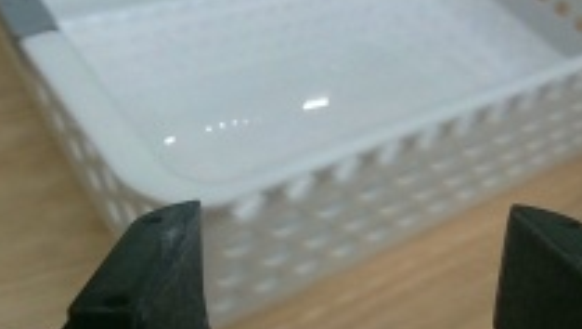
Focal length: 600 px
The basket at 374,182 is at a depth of 17 centimeters.
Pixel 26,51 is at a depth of 15 centimeters.
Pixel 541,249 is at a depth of 9 centimeters.
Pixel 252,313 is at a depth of 20 centimeters.
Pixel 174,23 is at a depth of 30 centimeters.
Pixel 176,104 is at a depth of 26 centimeters.
